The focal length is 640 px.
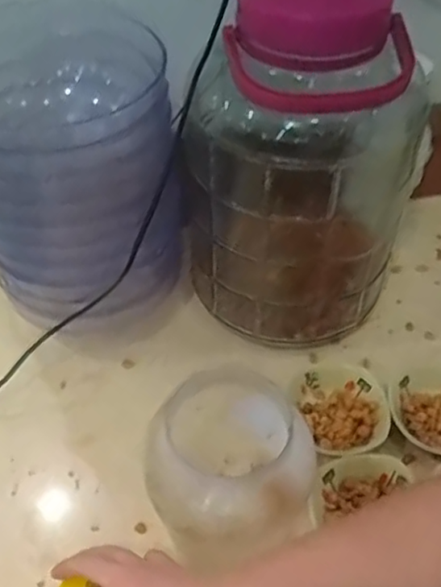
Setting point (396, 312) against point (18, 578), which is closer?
point (18, 578)

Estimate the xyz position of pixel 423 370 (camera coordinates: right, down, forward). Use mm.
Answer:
(220, 84, 697)

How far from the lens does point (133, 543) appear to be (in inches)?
22.13

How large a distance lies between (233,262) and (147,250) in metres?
0.089

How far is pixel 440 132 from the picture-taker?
0.832m

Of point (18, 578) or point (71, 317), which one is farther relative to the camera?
point (71, 317)

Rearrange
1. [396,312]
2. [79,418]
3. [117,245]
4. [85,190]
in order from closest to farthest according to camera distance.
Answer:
[85,190]
[117,245]
[79,418]
[396,312]

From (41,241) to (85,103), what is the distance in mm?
137

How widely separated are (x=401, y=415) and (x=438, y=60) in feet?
1.504

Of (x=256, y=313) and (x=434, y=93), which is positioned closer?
(x=256, y=313)

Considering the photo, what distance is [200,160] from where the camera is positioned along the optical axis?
0.563 metres

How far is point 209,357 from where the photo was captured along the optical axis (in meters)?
0.688

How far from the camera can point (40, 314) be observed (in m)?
0.629

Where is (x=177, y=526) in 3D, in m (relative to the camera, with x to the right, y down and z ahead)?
(-0.031, 0.168, 0.459)

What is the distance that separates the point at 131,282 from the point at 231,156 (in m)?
0.188

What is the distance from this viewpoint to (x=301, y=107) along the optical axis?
0.488 metres

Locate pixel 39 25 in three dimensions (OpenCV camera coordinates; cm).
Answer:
(-16.7, -24.8, 58.3)

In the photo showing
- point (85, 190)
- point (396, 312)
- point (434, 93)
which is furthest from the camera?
point (434, 93)

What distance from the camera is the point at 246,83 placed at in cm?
49.6

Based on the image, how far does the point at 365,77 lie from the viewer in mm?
543

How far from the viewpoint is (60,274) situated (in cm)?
57.1

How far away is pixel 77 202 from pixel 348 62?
9.54 inches

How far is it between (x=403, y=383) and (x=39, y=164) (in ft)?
1.329
